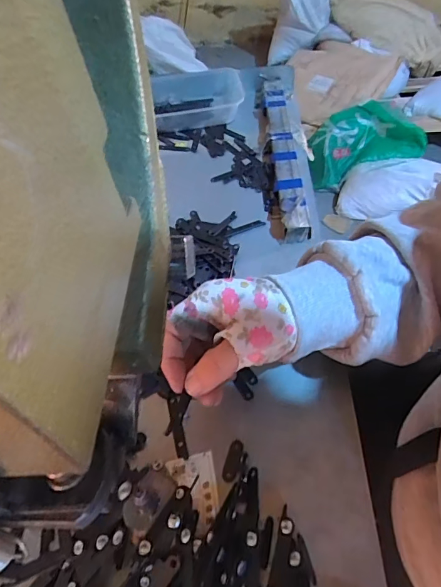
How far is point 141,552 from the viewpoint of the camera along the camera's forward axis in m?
0.294

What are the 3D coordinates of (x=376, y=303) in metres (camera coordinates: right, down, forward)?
(0.109, 0.007, 0.294)

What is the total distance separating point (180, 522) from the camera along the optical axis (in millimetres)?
299

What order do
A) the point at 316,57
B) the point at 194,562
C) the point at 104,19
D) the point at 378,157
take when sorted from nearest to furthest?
the point at 104,19 → the point at 194,562 → the point at 378,157 → the point at 316,57

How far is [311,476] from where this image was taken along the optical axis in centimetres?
32.2

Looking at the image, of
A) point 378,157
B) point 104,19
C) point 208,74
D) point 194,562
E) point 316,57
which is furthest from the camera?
point 316,57

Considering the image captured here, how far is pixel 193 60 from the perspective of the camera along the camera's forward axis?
1907 millimetres

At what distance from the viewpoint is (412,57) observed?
6.271 feet

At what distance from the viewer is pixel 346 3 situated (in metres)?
2.019

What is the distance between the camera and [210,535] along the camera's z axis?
290mm

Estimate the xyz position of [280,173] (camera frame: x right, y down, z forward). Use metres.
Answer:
(0.073, -0.145, 0.506)

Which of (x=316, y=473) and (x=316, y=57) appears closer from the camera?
(x=316, y=473)

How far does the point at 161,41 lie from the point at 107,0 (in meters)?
1.892

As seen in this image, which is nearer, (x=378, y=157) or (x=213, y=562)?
(x=213, y=562)

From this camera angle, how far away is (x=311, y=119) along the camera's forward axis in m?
1.840

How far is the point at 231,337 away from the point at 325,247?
0.351ft

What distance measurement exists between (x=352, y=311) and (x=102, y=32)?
0.749 ft

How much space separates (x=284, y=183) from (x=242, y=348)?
27.8cm

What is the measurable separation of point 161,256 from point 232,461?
20.7 centimetres

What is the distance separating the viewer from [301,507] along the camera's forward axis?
1.022ft

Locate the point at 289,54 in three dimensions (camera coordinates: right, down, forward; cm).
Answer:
(37.5, -130.8, 224.6)

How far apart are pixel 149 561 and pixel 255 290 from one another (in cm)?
18.5

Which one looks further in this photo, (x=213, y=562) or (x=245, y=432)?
(x=245, y=432)
